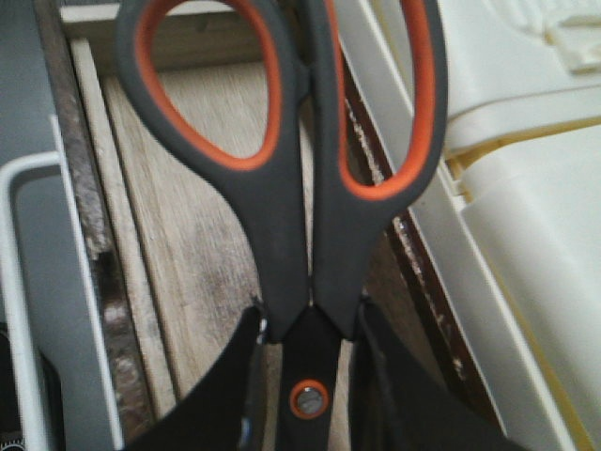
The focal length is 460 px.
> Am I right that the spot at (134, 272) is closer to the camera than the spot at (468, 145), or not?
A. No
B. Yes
A
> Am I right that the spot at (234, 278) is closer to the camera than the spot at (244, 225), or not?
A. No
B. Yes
A
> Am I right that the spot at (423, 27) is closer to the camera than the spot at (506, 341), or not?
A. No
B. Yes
B
